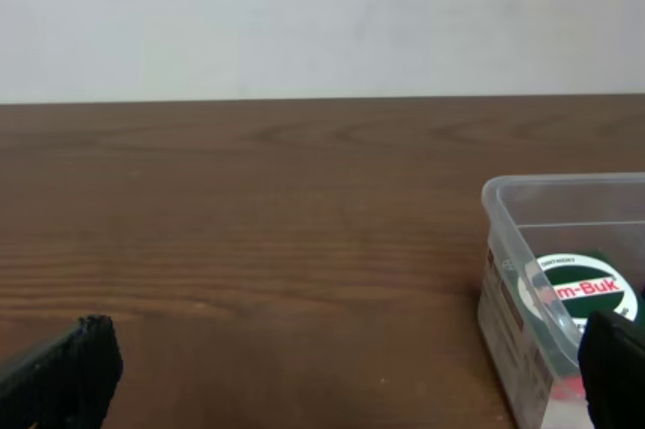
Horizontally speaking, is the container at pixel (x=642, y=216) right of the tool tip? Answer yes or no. yes
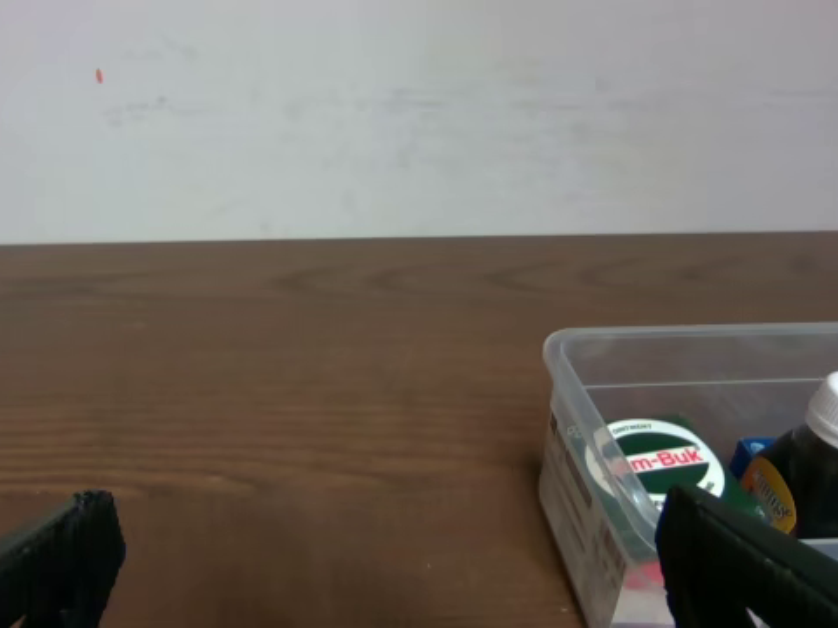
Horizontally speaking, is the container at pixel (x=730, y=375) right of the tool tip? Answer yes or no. yes
